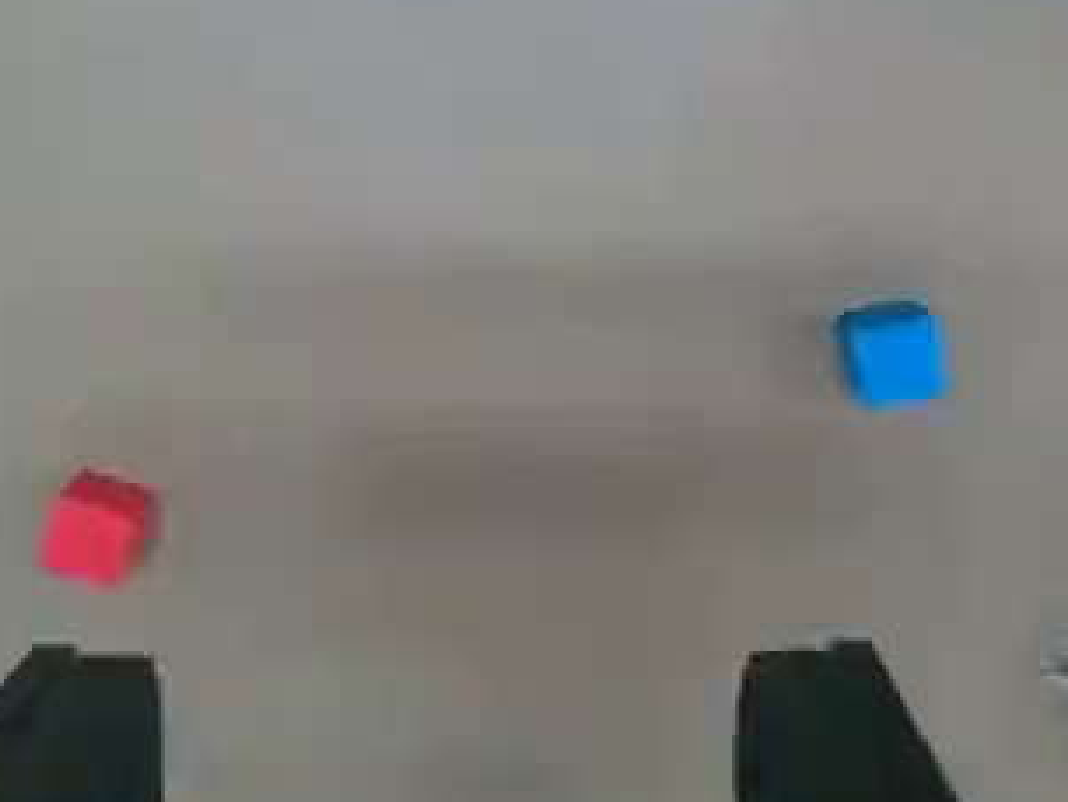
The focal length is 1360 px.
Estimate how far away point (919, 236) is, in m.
0.595
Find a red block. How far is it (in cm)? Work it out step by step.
Pixel: (103, 520)
Edges: (83, 579), (118, 476)
Apparent size = sqrt((118 - 83)^2 + (579 - 476)^2) = 109 px
Real size: about 4.6 cm
Depth = focal length * real size / apparent size = 1360 * 4.6 / 109 = 57.4 cm
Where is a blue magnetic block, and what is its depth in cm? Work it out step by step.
Pixel: (891, 337)
Edges: (883, 302), (899, 403)
Apparent size = sqrt((899 - 883)^2 + (403 - 302)^2) = 102 px
Real size: about 4.3 cm
Depth = focal length * real size / apparent size = 1360 * 4.3 / 102 = 57.3 cm
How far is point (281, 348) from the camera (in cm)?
60.0
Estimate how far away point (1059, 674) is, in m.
0.634
